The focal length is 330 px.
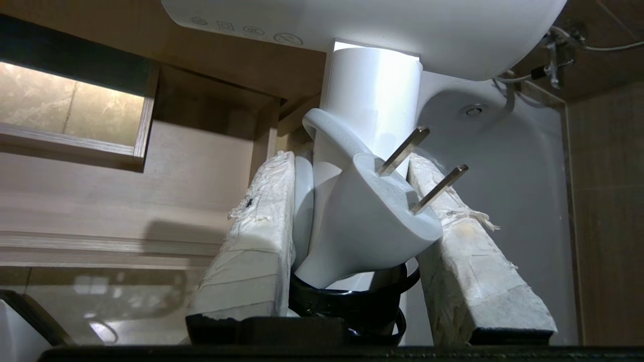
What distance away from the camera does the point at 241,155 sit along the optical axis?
79.8 centimetres

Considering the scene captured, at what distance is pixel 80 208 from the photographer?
2.030 ft

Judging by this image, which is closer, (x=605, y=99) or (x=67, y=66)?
(x=67, y=66)

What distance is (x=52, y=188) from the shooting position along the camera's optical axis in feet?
1.968

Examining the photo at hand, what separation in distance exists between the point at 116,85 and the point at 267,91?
0.319m

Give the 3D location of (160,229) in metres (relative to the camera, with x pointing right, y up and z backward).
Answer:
(-0.348, -0.101, -0.688)

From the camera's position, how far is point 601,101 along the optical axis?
0.930 m

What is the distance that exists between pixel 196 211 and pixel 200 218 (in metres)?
0.019

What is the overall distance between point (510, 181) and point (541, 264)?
0.236 meters

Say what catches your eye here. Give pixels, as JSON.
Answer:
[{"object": "white hair dryer", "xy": [375, 96]}]

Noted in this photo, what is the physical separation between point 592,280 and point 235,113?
41.94 inches

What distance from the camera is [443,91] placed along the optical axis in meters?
0.790

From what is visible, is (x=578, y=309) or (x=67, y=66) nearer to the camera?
(x=67, y=66)

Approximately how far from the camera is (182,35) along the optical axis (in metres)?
0.471

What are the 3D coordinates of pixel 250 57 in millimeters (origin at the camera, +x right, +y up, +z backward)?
(-120, 205, -532)

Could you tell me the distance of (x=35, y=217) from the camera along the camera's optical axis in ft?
1.917

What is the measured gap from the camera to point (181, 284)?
3.089ft
